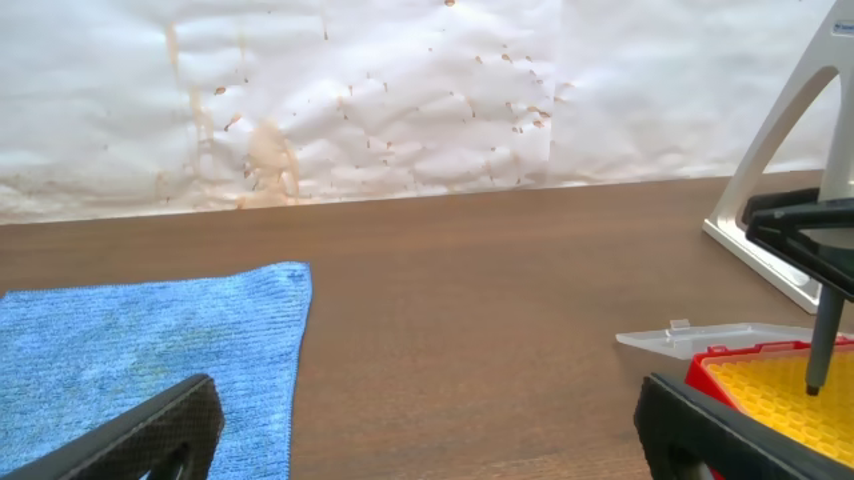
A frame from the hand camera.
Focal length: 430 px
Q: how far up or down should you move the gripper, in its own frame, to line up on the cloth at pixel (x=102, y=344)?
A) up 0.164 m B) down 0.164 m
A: B) down 0.164 m
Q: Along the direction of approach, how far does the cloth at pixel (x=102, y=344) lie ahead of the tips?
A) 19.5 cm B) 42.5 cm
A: A) 19.5 cm
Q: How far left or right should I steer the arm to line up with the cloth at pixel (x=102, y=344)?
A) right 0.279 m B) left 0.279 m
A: B) left 0.279 m
